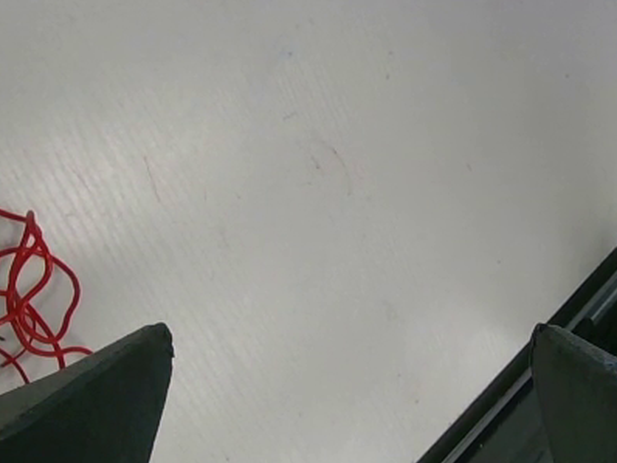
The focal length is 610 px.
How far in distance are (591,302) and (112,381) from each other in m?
0.547

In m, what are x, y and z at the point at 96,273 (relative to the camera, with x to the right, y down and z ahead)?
(-0.106, 0.022, 0.315)

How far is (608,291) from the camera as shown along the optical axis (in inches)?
22.75

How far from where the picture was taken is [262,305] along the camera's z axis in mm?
368

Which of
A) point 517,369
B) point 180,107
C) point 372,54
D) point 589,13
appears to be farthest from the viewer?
point 589,13

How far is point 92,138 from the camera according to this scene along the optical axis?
313mm

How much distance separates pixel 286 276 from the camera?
37.7 cm

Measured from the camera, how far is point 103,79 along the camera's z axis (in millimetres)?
316

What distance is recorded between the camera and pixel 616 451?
96 mm

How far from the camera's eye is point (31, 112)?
0.298 metres

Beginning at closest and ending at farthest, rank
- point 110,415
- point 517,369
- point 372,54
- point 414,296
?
point 110,415 → point 372,54 → point 414,296 → point 517,369

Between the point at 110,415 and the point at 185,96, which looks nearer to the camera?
the point at 110,415

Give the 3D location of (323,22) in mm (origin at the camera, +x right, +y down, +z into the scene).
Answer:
(10, -130, 388)

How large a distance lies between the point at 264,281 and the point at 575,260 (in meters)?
0.329

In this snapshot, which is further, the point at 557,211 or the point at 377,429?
the point at 557,211

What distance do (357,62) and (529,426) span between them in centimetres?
34.3

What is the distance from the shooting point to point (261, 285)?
0.368m

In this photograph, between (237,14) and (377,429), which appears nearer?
(237,14)

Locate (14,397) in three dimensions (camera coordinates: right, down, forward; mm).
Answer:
(-47, 27, 100)

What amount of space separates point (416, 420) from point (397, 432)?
2.0 cm

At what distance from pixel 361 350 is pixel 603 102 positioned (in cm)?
35.5

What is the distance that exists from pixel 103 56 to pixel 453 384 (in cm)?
33.2

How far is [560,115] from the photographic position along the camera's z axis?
20.81 inches
